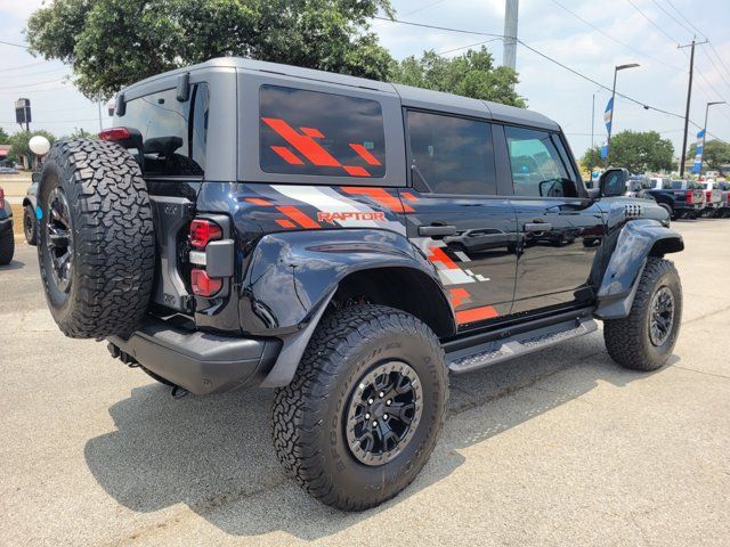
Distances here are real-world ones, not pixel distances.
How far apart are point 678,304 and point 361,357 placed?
334cm

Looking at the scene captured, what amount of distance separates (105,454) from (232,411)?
75cm

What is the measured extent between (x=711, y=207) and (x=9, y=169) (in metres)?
83.5

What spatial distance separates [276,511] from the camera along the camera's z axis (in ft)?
8.19

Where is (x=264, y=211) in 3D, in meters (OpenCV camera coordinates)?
(-0.41, -0.25, 2.29)

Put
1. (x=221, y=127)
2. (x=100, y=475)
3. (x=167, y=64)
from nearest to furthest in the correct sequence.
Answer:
(x=221, y=127), (x=100, y=475), (x=167, y=64)

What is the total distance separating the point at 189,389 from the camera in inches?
90.3

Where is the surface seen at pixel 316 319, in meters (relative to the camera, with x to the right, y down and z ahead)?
(-0.20, 0.19, 2.34)

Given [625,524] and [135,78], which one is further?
[135,78]

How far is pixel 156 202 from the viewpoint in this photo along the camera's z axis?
246cm

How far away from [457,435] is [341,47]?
36.0 feet

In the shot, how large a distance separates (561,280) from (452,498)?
1884 mm

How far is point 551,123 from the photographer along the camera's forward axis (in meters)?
4.09

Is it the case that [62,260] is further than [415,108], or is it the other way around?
[415,108]

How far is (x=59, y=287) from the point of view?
8.54 ft

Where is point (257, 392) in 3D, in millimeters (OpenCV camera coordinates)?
(-717, 793, 3787)

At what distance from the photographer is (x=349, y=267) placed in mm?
2422

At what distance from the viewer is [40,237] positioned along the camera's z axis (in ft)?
9.22

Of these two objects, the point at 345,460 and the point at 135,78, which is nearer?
the point at 345,460

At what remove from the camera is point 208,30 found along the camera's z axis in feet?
37.7

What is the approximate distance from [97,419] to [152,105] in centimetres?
187

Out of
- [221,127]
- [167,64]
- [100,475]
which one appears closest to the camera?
[221,127]

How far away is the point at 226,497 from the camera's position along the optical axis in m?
2.60
